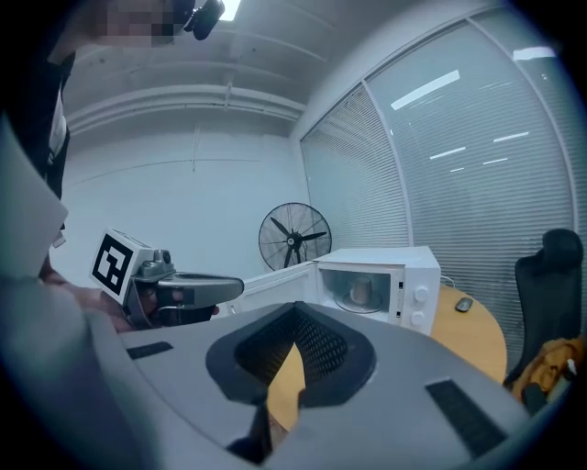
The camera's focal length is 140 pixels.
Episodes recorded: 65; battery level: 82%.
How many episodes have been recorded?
A total of 65 episodes have been recorded.

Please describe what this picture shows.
The picture shows a wide-angle view from a gripper in a white-walled room, with an open white microwave holding a cup, a black fan, a second gripper bearing a black-and-white marker, a wooden table and a dark chair beside glass panels with blinds.

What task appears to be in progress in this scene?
A person appears to be using hand-held grippers to place a cup in a microwave or take it out.

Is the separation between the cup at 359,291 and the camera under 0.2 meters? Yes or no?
no

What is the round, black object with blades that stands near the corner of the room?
A fan.

